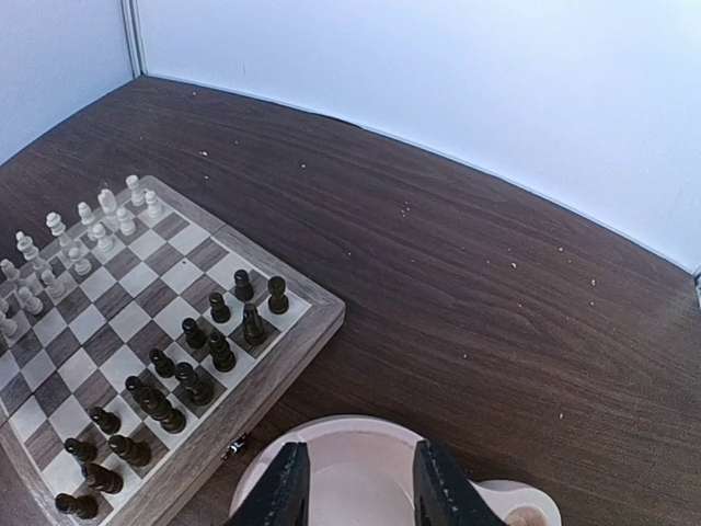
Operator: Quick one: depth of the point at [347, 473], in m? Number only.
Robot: 0.231
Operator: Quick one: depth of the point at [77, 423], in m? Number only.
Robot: 0.199
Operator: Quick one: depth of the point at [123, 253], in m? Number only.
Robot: 0.304
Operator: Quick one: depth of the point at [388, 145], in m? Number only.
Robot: 0.514
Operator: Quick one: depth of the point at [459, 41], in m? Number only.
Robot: 0.420
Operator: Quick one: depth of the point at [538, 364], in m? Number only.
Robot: 0.308
